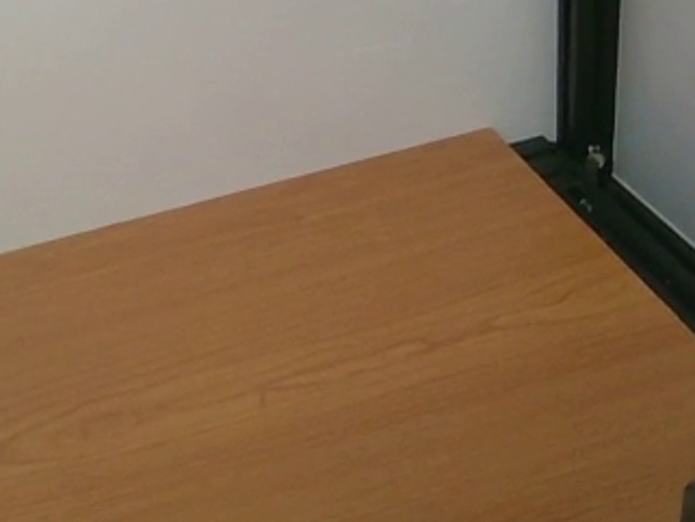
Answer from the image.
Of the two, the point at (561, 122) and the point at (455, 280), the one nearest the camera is the point at (455, 280).
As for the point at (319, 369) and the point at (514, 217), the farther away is the point at (514, 217).
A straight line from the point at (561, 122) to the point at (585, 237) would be 15.0 centimetres long.
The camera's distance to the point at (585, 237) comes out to 50.0 centimetres.
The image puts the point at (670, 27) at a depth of 51.2 centimetres.
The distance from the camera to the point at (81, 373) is 45.5 centimetres.
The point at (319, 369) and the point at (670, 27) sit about 29.2 centimetres from each other.
